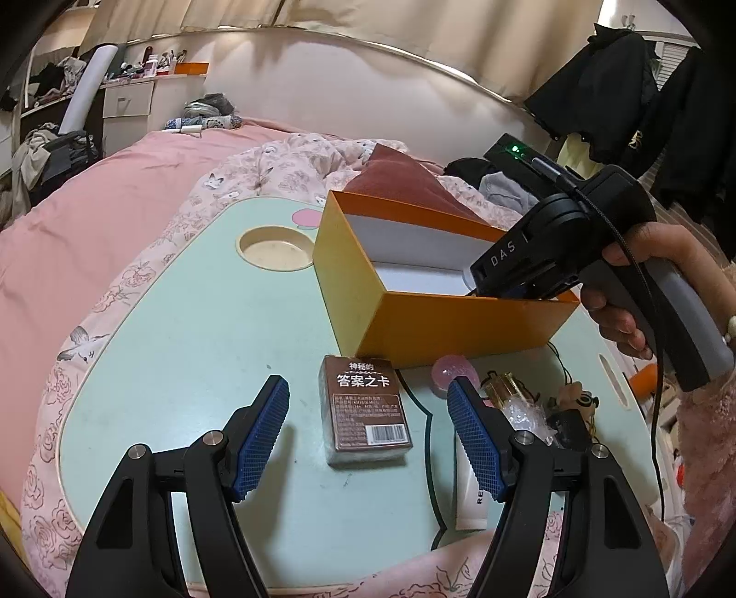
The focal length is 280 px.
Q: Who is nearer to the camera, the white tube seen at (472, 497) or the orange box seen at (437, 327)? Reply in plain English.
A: The nearer one is the white tube.
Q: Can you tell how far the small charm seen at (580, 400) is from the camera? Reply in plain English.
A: Maybe 177 millimeters.
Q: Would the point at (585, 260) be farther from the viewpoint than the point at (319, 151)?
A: No.
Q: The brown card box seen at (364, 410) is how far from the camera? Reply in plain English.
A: Around 134 millimeters.
